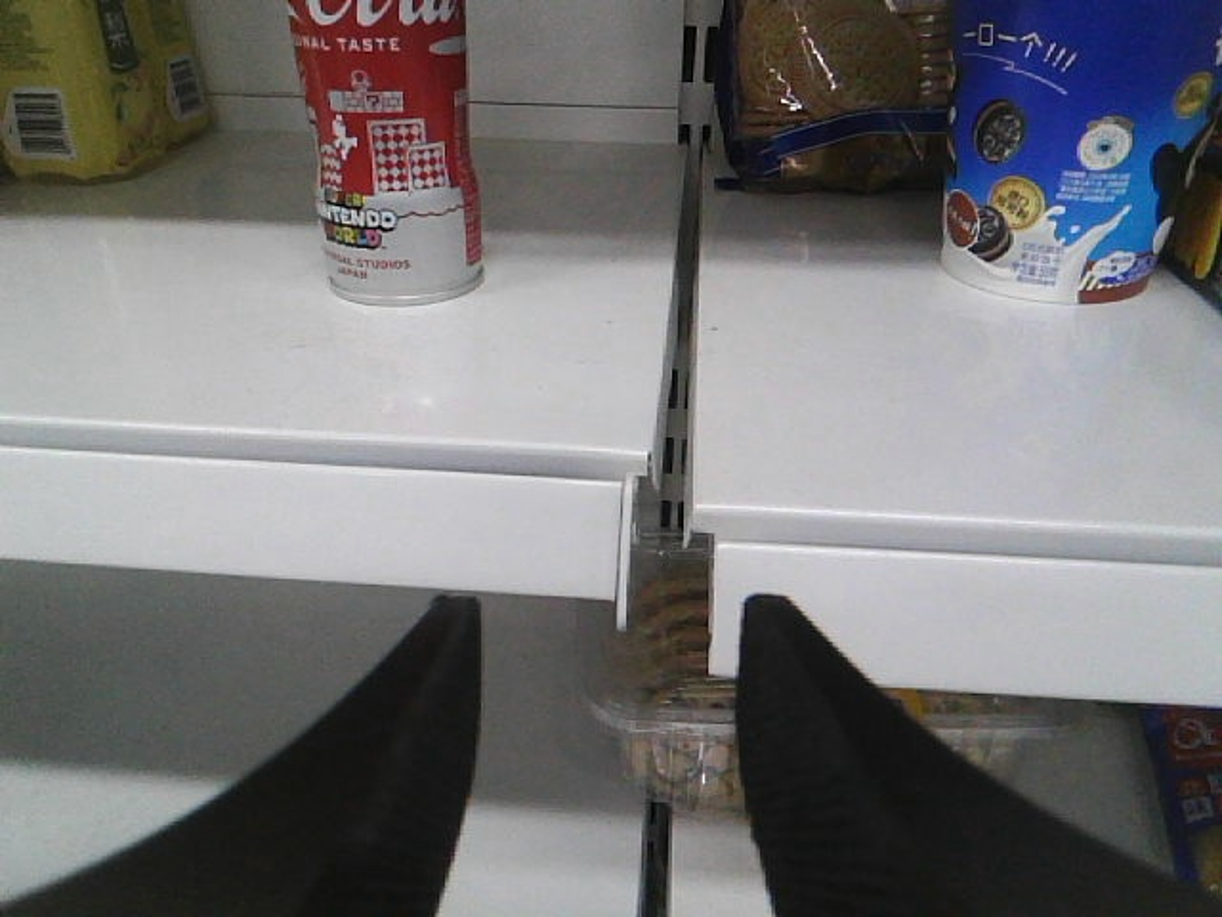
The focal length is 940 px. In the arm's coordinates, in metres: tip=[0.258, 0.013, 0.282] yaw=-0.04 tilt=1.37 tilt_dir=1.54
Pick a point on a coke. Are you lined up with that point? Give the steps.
Coke: at (388, 163)
Where the gripper would land if it went straight down: (608, 807)
Gap right in the picture ≈ -0.067 m
Gap up in the picture ≈ 0.198 m
Picture right, in the arm's axes = (cos(yaw), sin(yaw)) = (cos(-0.04), sin(-0.04)) = (0.999, -0.040)
Picture up, in the arm's axes = (-sin(yaw), cos(yaw)) = (0.040, 0.999)
Move = gap right × picture right + gap up × picture up = -0.067 × (0.999, -0.040) + 0.198 × (0.040, 0.999) = (-0.059, 0.200) m
Target = tip + move = (0.258, 0.013) + (-0.059, 0.200) = (0.199, 0.213) m
Length of the move = √((-0.059)² + 0.200²) = 0.209 m
Lined up (within 0.02 m)? 0.209 ≥ 0.02, so no
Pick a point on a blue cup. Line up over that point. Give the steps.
Blue cup: at (1058, 155)
Where the gripper would land if it went straight down: (608, 807)
Gap right in the picture ≈ 0.132 m
Gap up in the picture ≈ 0.194 m
Picture right, in the arm's axes = (cos(yaw), sin(yaw)) = (cos(-0.04), sin(-0.04)) = (0.999, -0.040)
Picture up, in the arm's axes = (-sin(yaw), cos(yaw)) = (0.040, 0.999)
Move = gap right × picture right + gap up × picture up = 0.132 × (0.999, -0.040) + 0.194 × (0.040, 0.999) = (0.140, 0.189) m
Target = tip + move = (0.258, 0.013) + (0.140, 0.189) = (0.398, 0.202) m
Length of the move = √(0.140² + 0.189²) = 0.235 m
Lined up before moving (within 0.02 m)? 0.235 ≥ 0.02, so no
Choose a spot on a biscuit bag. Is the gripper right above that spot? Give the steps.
Biscuit bag: at (833, 86)
Where the gripper would land if it went straight down: (608, 807)
Gap right in the picture ≈ 0.093 m
Gap up in the picture ≈ 0.325 m
Picture right, in the arm's axes = (cos(yaw), sin(yaw)) = (cos(-0.04), sin(-0.04)) = (0.999, -0.040)
Picture up, in the arm's axes = (-sin(yaw), cos(yaw)) = (0.040, 0.999)
Move = gap right × picture right + gap up × picture up = 0.093 × (0.999, -0.040) + 0.325 × (0.040, 0.999) = (0.106, 0.321) m
Target = tip + move = (0.258, 0.013) + (0.106, 0.321) = (0.364, 0.334) m
Length of the move = √(0.106² + 0.321²) = 0.338 m
Lined up (within 0.02 m)? 0.338 ≥ 0.02, so no
